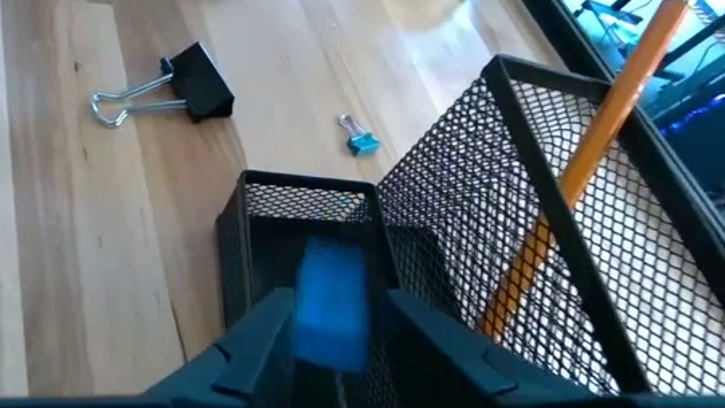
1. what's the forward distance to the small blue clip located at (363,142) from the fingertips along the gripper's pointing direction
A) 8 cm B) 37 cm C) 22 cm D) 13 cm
D)
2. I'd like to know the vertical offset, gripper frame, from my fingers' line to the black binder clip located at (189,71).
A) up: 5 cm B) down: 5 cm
A)
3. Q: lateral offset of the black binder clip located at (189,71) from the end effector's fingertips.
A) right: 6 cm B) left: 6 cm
B)
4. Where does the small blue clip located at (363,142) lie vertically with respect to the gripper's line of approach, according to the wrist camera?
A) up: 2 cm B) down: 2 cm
A)
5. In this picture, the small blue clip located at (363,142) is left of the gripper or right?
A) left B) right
B)
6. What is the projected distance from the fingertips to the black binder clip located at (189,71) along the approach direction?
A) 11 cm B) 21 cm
A)
